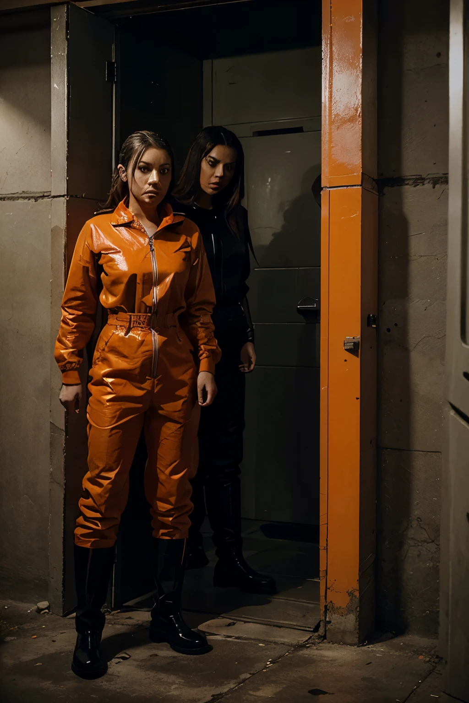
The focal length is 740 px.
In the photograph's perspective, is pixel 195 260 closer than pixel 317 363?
Yes

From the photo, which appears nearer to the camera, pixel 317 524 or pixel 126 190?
pixel 126 190

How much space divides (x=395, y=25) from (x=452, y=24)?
3.60ft

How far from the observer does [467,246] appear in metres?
1.75

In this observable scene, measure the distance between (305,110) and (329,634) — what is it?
2.65 metres

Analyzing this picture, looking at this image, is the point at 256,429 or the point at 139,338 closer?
the point at 139,338

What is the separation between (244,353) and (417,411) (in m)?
0.88

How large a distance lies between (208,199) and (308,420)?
1.37 meters

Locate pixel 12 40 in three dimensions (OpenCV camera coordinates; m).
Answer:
(-0.96, -1.35, 3.23)

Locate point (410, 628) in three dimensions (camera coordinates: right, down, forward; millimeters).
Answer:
(664, 1046, 2811)

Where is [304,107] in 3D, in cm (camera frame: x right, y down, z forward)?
(37, -131, 400)

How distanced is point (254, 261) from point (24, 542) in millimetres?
1920

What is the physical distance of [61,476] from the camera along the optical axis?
9.95ft

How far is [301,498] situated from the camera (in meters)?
4.05

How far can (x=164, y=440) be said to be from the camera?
2.69 meters

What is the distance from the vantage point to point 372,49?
107 inches

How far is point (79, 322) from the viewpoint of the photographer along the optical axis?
2701 millimetres

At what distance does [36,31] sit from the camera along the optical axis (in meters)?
3.16

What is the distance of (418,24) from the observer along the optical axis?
2.73 m

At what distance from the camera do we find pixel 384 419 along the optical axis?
2.84m

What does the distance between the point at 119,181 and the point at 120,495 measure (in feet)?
3.84
